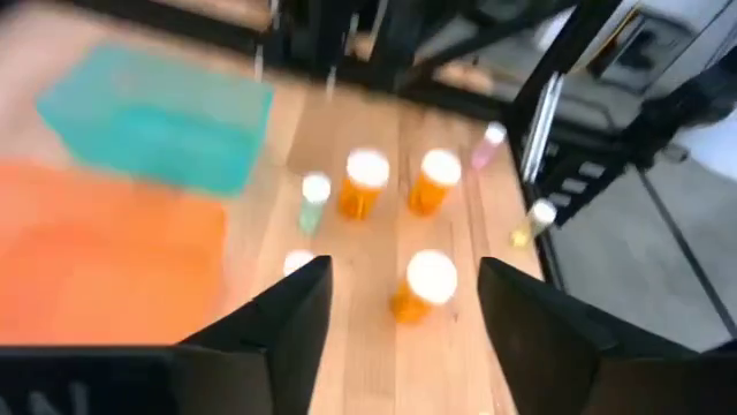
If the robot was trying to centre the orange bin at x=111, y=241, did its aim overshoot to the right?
yes
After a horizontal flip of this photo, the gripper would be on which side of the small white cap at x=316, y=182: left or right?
left
